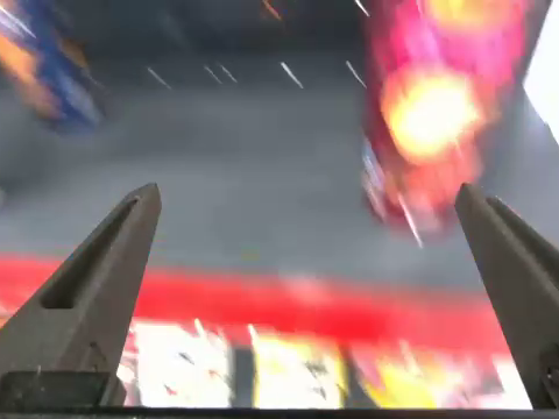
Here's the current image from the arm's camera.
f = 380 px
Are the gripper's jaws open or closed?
The gripper's jaws are open.

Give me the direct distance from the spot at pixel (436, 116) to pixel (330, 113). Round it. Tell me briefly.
roughly 17 centimetres

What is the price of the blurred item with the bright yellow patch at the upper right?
The price of that item cannot be determined from the photo.

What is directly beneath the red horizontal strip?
A row of blurred white and yellow patches

